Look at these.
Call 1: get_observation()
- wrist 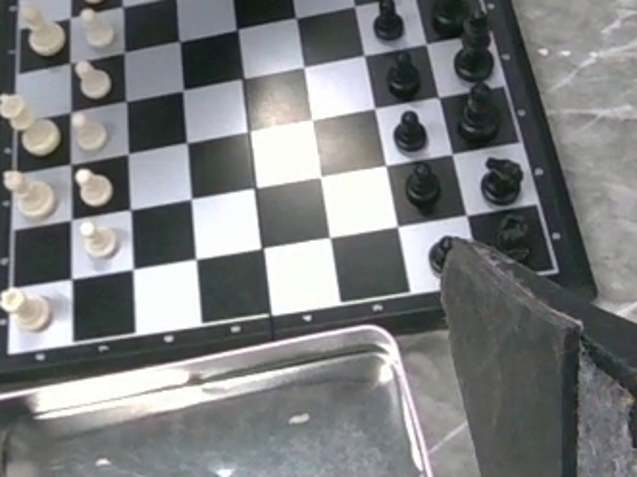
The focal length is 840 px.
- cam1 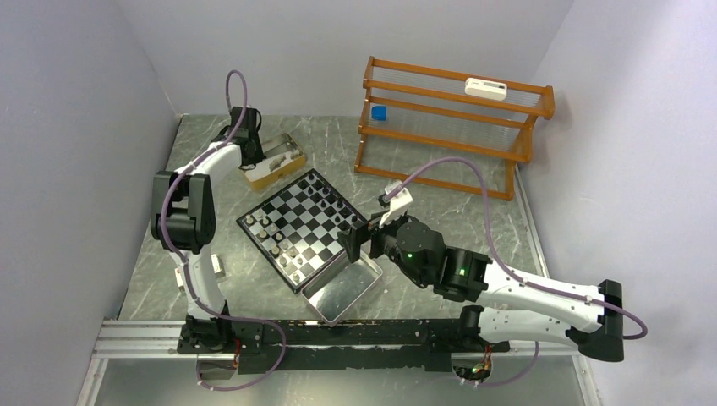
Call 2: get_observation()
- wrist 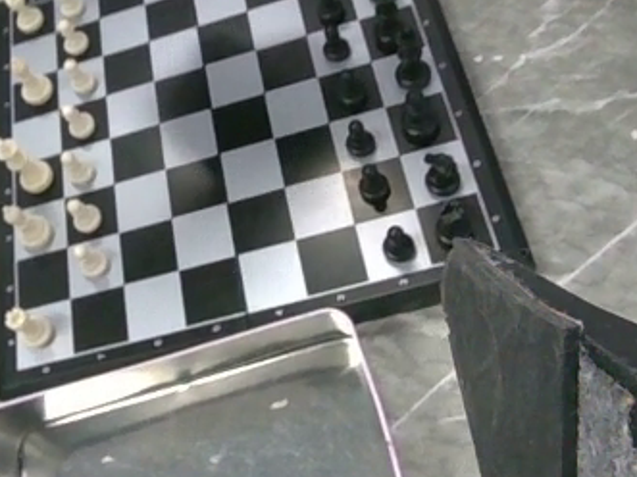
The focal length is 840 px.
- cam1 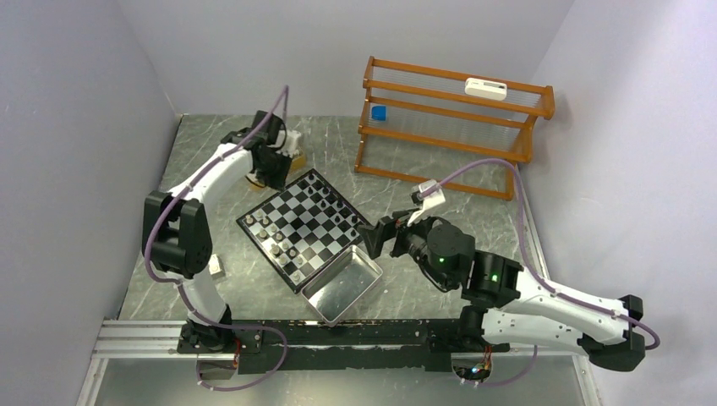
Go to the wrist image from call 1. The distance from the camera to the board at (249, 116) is 17 in.
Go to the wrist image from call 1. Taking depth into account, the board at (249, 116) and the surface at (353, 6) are 3 in apart.
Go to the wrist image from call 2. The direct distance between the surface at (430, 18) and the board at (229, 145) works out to 5 in.
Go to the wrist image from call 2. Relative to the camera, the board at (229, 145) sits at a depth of 18 in.
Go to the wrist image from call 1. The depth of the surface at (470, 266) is 5 in.
